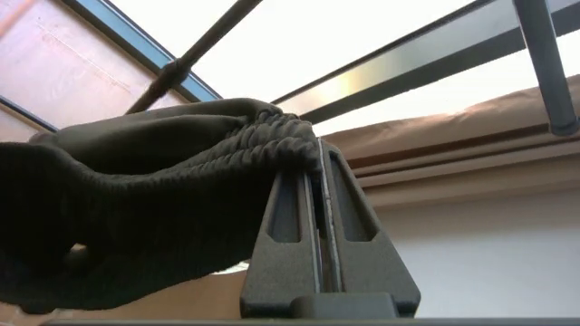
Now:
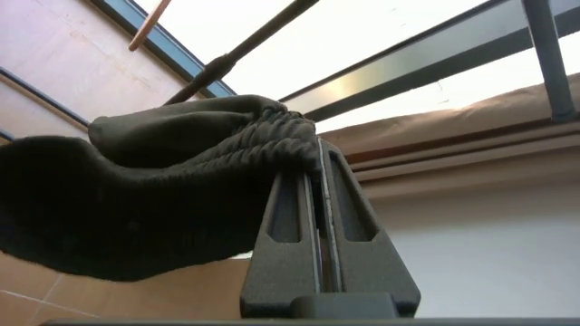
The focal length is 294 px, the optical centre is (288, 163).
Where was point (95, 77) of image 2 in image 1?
[70, 82]
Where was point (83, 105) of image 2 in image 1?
[56, 112]
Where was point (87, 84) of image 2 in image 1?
[61, 90]
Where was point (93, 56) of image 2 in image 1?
[68, 61]
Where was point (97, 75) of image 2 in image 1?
[72, 81]
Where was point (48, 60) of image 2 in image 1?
[16, 64]
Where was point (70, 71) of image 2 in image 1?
[41, 76]
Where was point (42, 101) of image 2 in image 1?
[9, 109]
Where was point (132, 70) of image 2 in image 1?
[111, 75]
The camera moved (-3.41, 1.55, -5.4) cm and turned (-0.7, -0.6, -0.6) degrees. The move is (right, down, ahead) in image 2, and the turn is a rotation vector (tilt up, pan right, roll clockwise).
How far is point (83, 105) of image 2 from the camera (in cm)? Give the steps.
In image 1: (56, 112)
Lens distortion: small
Without the rotation = (56, 112) rotated by (0.7, 0.6, 0.6) degrees = (61, 106)
Parallax in x = 61 − 83 = -22 px
Pixels from centre = 61 − 288 = -227 px
Depth = (focal length × move right − pixels from centre × move ahead) / parallax = (294 × (-3.41) − (-227) × (-5.4)) / (-22) = (-1002.54 − 1225.8) / (-22) = -2228.34 / (-22) = 101.3 cm
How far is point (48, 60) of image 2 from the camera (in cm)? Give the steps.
In image 1: (16, 64)
Lens distortion: small
Without the rotation = (16, 64) rotated by (0.7, 0.6, 0.6) degrees = (22, 58)
Parallax in x = 22 − 48 = -26 px
Pixels from centre = 22 − 288 = -266 px
Depth = (focal length × move right − pixels from centre × move ahead) / parallax = (294 × (-3.41) − (-266) × (-5.4)) / (-26) = (-1002.54 − 1436.4) / (-26) = -2438.94 / (-26) = 93.8 cm
